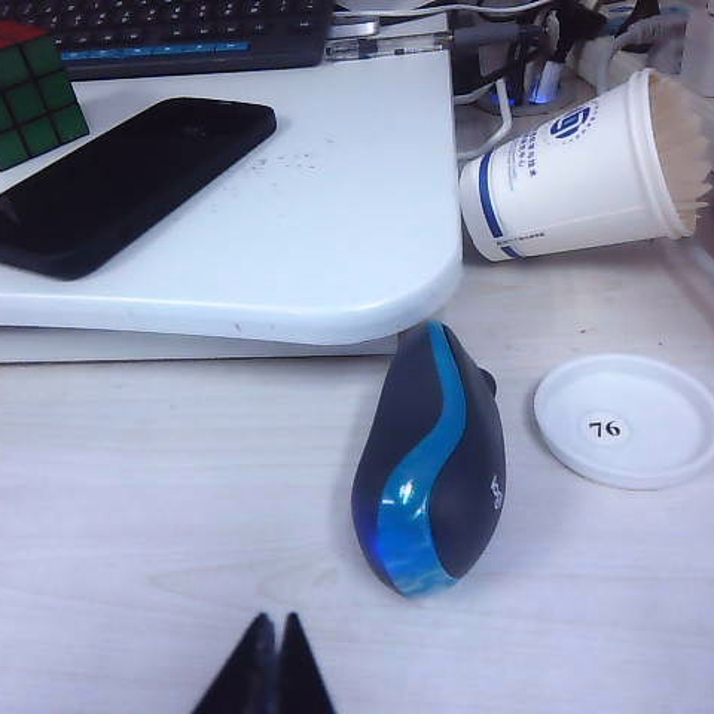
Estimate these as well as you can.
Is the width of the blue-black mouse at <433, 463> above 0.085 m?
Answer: no
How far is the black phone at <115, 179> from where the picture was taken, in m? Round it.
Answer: 0.33 m or so.
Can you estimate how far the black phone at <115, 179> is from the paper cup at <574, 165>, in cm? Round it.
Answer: I get 21 cm.
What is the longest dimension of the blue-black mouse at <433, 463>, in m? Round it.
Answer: Probably 0.08 m.
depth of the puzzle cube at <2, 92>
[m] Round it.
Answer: The puzzle cube at <2, 92> sits about 0.36 m away.
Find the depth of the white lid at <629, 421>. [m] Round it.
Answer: The white lid at <629, 421> sits about 0.27 m away.
